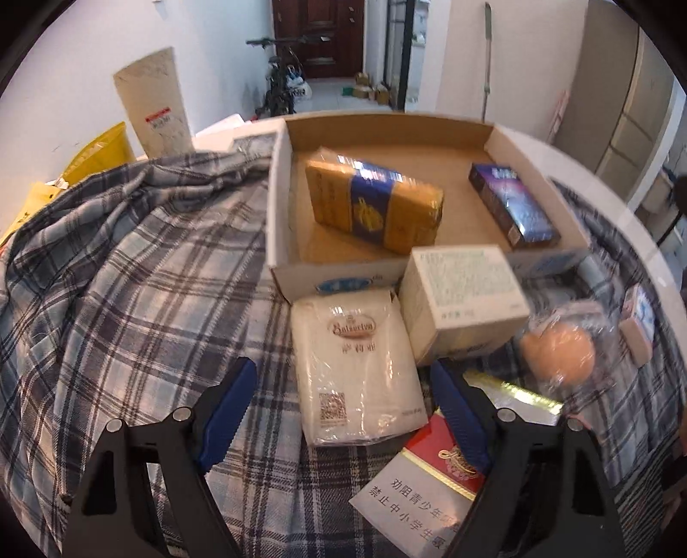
Query: Which sits further from the lens, point <283, 66> or point <378, 238>?
(A) point <378, 238>
(B) point <283, 66>
Result: (B)
Query: How far from the camera would you say point <497, 217> is?
(A) 19 cm
(B) 33 cm
(C) 58 cm
(D) 11 cm
Result: (A)
Query: closer to camera: point <372, 107> or point <261, 126>?
(A) point <372, 107>
(B) point <261, 126>
Result: (B)
Query: Depth estimate for point <367, 218>, please.
(A) 16 cm
(B) 32 cm
(C) 131 cm
(D) 65 cm
Result: (A)
Query: Any idea how far point <367, 218> is from point <261, 126>?
(A) 29 cm
(B) 16 cm
(C) 9 cm
Result: (A)
Query: How far is point <421, 317> from where the picture was taken?
(A) 8 cm
(B) 16 cm
(C) 11 cm
(D) 23 cm
Result: (C)
Query: distance from point <283, 66> to point <497, 217>?
(A) 49 cm
(B) 234 cm
(C) 107 cm
(D) 23 cm
Result: (B)
